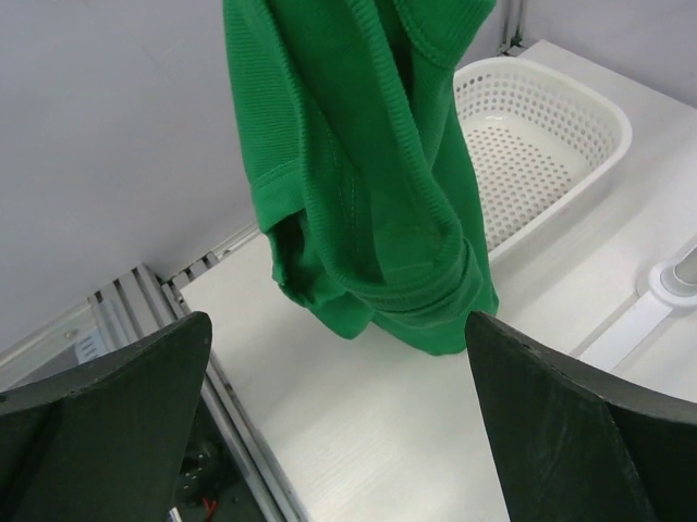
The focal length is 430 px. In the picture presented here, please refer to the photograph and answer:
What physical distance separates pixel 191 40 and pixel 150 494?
48.1cm

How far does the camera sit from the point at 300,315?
0.531 meters

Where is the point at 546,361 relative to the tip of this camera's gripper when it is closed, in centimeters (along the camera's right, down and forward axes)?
(5.1, 0.3, -4.8)

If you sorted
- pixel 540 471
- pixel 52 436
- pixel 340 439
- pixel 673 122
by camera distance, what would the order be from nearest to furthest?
pixel 52 436 < pixel 540 471 < pixel 340 439 < pixel 673 122

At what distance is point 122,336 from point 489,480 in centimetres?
47.1

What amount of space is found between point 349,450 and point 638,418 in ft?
1.350

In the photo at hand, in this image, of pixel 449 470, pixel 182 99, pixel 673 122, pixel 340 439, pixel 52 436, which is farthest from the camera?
pixel 673 122

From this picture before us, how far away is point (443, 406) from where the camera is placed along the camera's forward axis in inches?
17.50

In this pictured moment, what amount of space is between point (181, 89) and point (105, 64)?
81 millimetres

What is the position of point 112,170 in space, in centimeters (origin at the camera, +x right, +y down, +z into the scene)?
(-28.0, -11.3, 50.3)

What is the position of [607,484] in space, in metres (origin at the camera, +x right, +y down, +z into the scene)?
(0.043, 0.037, 0.071)

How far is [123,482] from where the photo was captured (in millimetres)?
91

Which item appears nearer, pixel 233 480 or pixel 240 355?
pixel 233 480

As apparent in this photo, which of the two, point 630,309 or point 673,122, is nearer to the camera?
point 630,309

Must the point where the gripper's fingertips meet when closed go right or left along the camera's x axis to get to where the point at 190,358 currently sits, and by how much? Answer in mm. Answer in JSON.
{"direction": "left", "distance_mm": 44}

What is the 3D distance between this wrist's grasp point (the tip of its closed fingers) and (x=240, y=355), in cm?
40.1

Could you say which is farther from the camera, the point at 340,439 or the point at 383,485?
the point at 340,439

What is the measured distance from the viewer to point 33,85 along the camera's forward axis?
0.404 metres

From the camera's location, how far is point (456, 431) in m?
0.429

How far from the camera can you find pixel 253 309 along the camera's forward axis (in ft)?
1.800

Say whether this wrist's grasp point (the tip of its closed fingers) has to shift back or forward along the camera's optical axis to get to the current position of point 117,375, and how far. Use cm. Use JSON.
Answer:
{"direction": "back", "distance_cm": 6.0}

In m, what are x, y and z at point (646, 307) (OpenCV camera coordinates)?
(0.307, 0.044, 0.435)

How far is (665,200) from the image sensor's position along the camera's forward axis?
514 mm

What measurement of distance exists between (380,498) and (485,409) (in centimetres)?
33.6

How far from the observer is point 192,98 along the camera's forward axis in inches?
19.76

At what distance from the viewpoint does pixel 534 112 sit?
587mm

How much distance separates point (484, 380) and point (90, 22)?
471 millimetres
